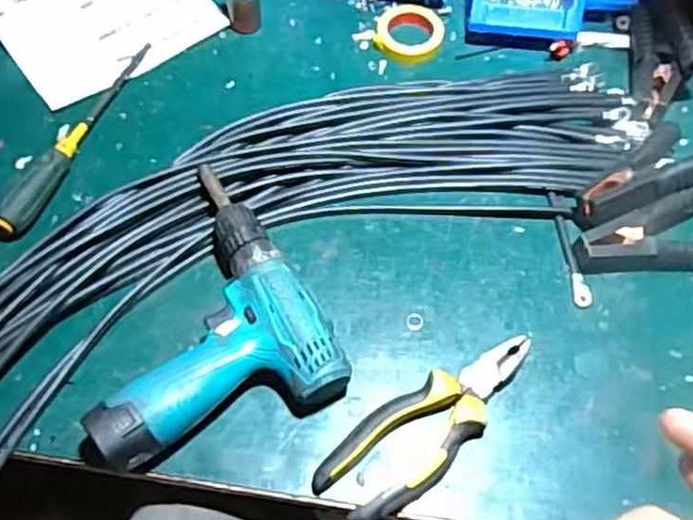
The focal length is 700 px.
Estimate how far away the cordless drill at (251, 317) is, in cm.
56.8
